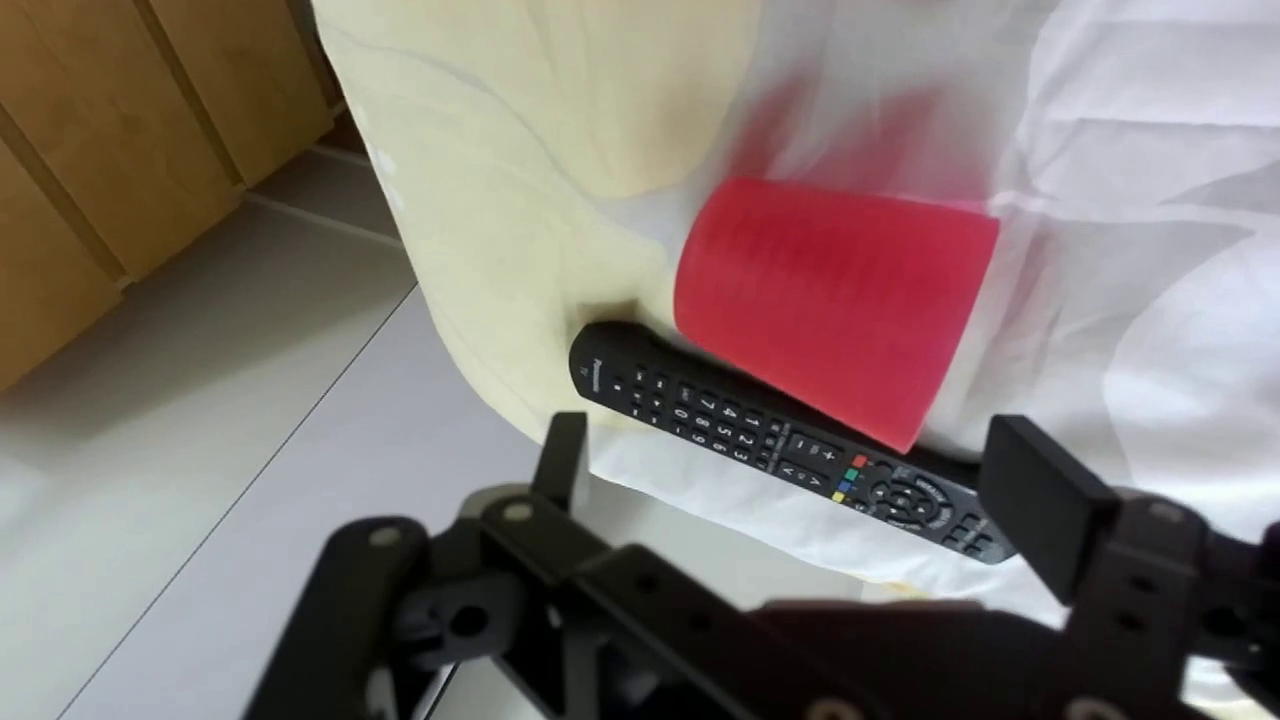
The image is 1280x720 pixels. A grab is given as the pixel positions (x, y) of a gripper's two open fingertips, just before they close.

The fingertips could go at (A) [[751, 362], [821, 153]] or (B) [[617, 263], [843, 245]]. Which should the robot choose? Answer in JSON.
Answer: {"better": "A", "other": "finger_hits_object"}

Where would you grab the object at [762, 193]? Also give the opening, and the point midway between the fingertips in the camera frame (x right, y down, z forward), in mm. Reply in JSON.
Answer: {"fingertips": [[931, 429], [988, 201]], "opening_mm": 89, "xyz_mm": [91, -9, 216]}

